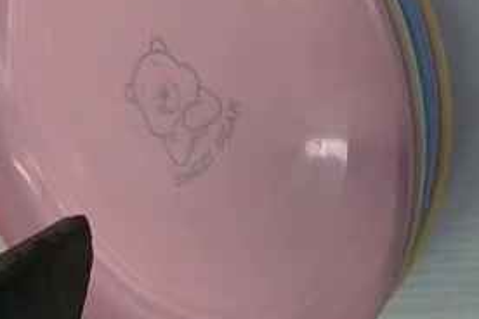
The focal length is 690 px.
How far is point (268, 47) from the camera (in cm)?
20.1
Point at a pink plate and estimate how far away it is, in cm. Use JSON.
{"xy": [170, 51], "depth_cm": 22.1}
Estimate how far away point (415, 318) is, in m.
0.26
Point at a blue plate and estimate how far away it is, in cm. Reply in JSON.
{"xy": [420, 39], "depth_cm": 18.3}
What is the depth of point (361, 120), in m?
0.19
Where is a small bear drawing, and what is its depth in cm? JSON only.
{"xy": [165, 89], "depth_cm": 22.7}
